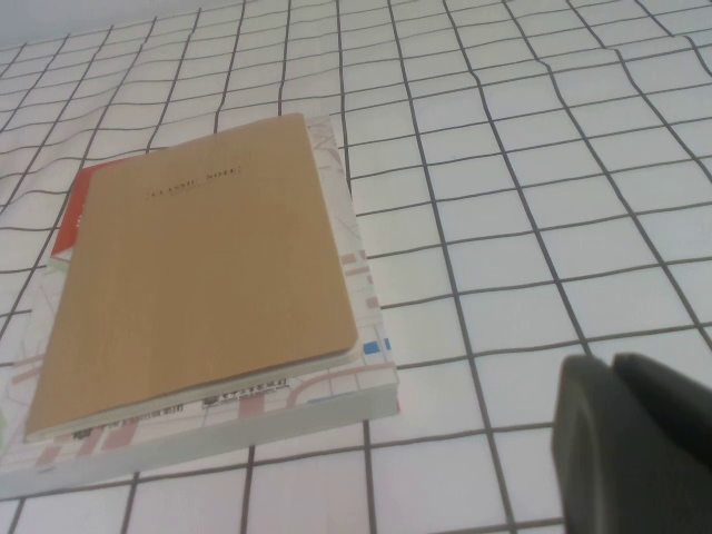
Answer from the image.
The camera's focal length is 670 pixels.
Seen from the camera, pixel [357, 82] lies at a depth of 51 centimeters.
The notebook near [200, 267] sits 33 centimeters from the camera.
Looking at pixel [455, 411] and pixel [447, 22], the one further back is pixel [447, 22].
